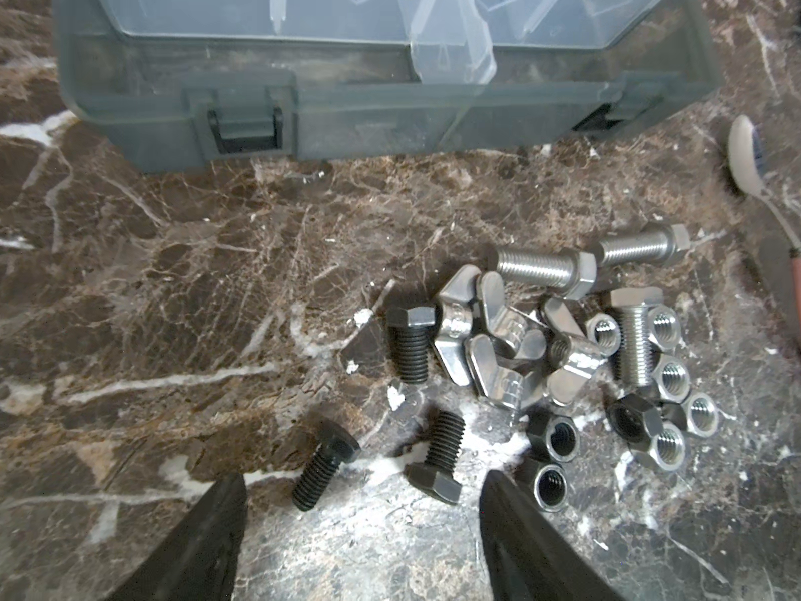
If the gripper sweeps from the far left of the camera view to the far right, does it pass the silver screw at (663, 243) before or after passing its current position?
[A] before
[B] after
[B] after
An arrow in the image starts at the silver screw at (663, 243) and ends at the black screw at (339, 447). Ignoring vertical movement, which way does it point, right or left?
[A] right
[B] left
[B] left
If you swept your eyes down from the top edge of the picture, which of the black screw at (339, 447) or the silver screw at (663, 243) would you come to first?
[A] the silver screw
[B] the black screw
[A] the silver screw
